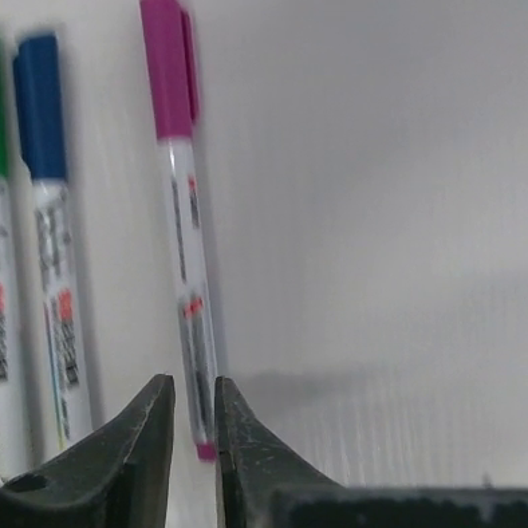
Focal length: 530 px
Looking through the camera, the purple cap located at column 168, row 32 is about 0.148 m away.
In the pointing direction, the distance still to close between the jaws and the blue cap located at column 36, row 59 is 0.070 m.
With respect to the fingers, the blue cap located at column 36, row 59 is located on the left.
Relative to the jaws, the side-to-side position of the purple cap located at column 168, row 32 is 0.016 m left.
